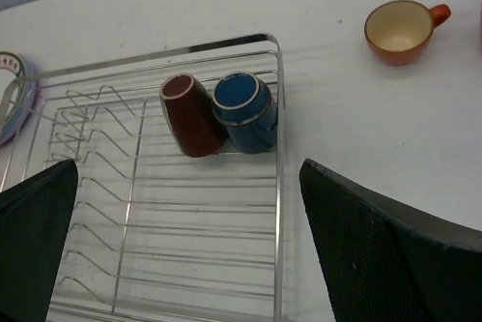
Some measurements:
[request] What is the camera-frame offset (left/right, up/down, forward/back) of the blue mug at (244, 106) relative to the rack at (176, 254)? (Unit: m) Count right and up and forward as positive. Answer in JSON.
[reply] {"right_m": 0.070, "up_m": 0.177, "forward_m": -0.085}
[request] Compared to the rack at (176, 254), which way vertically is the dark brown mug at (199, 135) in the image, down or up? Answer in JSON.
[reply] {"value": "up"}
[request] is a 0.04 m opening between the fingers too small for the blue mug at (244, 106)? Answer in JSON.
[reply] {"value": true}
